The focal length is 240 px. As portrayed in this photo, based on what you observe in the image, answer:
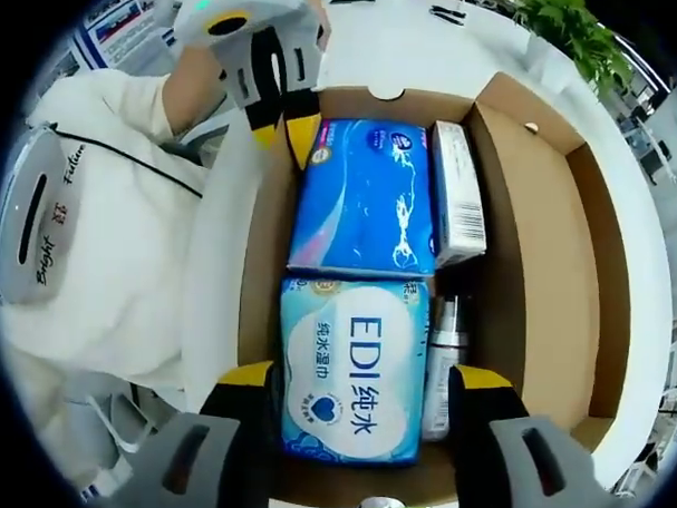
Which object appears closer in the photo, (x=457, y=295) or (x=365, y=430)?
(x=365, y=430)

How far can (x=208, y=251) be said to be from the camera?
0.23 metres

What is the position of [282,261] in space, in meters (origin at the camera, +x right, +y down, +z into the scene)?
(-0.041, 0.005, 0.171)

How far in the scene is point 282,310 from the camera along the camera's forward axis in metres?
0.15

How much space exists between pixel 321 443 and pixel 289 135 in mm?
218

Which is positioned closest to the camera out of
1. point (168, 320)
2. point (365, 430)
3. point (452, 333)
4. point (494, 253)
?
point (365, 430)

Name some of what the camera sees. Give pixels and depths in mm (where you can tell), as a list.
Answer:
- blue tissue pack (365, 195): 159 mm
- green plant (571, 23)
- open cardboard shoe box (538, 213): 118 mm
- silver bottle (443, 358): 149 mm
- slim white carton (457, 191): 148 mm

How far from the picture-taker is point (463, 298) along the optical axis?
6.40 inches

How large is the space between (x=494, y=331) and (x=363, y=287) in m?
0.09

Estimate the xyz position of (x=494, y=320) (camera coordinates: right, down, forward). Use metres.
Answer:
(0.102, 0.043, 0.126)

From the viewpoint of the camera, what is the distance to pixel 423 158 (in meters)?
0.17

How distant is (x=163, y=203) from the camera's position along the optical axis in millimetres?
217

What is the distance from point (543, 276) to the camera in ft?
0.34

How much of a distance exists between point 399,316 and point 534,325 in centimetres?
8.4

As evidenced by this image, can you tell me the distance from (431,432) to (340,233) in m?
0.17

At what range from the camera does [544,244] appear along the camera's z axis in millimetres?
112

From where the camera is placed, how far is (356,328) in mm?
131

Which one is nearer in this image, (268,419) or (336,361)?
(268,419)
